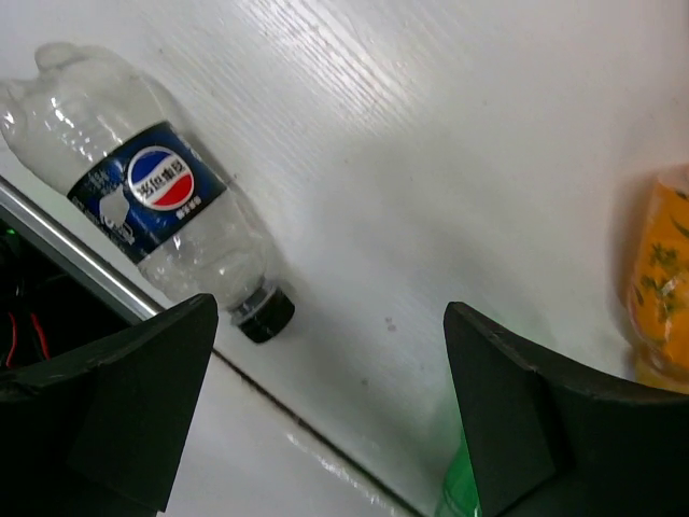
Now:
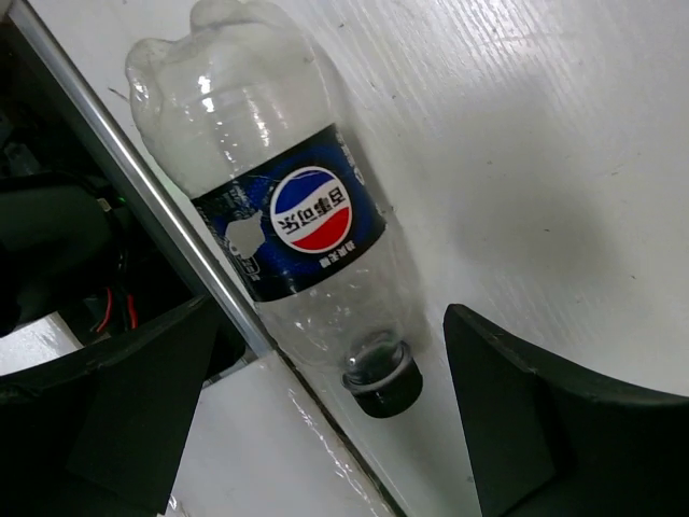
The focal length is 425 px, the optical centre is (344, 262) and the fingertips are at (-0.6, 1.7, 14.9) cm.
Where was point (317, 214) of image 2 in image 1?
[165, 179]
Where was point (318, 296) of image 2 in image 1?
[180, 241]
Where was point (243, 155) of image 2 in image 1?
[97, 147]
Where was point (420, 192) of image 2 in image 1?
[250, 161]
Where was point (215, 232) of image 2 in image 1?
[91, 213]
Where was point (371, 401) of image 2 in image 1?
[253, 326]
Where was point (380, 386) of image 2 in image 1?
[256, 311]
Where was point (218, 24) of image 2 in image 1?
[60, 65]
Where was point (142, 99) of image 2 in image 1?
[10, 125]
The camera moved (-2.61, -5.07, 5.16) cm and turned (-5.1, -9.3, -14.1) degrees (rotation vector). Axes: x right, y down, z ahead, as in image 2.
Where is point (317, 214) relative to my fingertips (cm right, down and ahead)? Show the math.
In image 1: (165, 179)
Lens distortion: small
Corrected for the turn = (165, 179) rotated by (5.1, 9.3, 14.1) degrees = (267, 112)
Parallax in y = 112 - 214 = -102 px
Pixels from centre = 112 - 262 = -150 px
Depth = (focal length * move down - pixels from centre * move ahead) / parallax = (425 * (-5.07) - (-150) * 5.16) / (-102) = (-2154.75 - (-774)) / (-102) = -1380.75 / (-102) = 13.5 cm
Right of the camera = (x - centre x) * depth / focal length = (317 - 344) * 13.5 / 425 = -0.9 cm
Down from the camera = (y - centre y) * depth / focal length = (214 - 262) * 13.5 / 425 = -1.5 cm
Offset = (right, down, depth) - fingertips = (-0.9, -1.5, 13.5) - (-0.6, 1.7, 14.9) = (-0.3, -3.2, -1.4) cm
Between the fingers? no
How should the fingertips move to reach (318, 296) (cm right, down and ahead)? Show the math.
In image 1: (180, 241)
Lens distortion: small
Corrected for the turn = (180, 241) rotated by (5.1, 9.3, 14.1) degrees = (267, 175)
Parallax in y = 175 - 296 = -121 px
Pixels from centre = 175 - 262 = -87 px
Depth = (focal length * move down - pixels from centre * move ahead) / parallax = (425 * (-5.07) - (-87) * 5.16) / (-121) = (-2154.75 - (-448.92)) / (-121) = -1705.83 / (-121) = 14.1 cm
Right of the camera = (x - centre x) * depth / focal length = (318 - 344) * 14.1 / 425 = -0.9 cm
Down from the camera = (y - centre y) * depth / focal length = (296 - 262) * 14.1 / 425 = 1.1 cm
Offset = (right, down, depth) - fingertips = (-0.9, 1.1, 14.1) - (-0.6, 1.7, 14.9) = (-0.3, -0.6, -0.8) cm
Between the fingers? maybe
